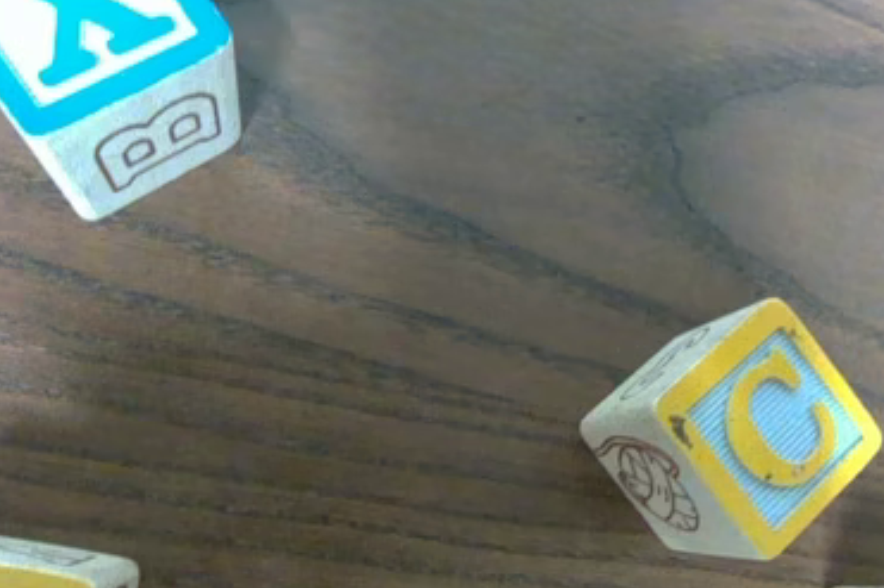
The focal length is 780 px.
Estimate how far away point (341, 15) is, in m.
0.14
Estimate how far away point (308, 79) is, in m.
0.14
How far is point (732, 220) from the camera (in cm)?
15.5
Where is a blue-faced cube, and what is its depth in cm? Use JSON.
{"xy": [732, 436], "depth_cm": 11.4}
